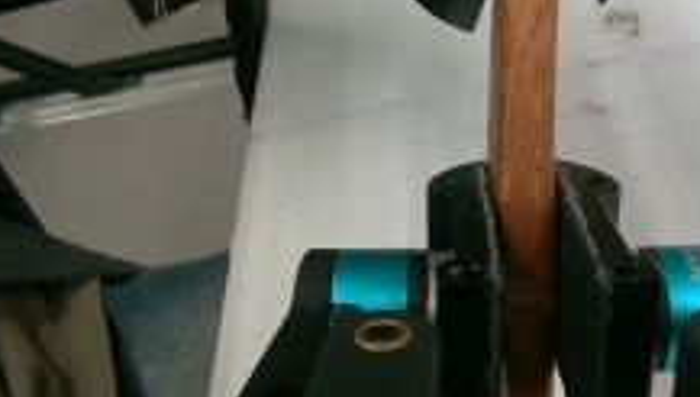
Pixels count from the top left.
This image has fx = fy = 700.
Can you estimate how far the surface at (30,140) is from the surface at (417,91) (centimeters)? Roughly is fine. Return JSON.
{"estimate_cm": 145}
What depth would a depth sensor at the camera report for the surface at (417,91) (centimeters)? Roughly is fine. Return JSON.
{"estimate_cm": 30}
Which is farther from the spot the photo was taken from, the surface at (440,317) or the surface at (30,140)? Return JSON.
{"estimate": "surface at (30,140)"}
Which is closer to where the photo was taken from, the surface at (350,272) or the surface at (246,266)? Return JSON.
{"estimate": "surface at (350,272)"}
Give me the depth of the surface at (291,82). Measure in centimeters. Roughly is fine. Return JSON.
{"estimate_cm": 33}
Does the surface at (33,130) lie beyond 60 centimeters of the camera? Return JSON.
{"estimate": true}
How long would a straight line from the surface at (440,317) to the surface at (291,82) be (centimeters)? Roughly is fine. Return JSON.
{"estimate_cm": 27}
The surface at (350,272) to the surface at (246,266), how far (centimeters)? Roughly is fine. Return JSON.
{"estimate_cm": 19}
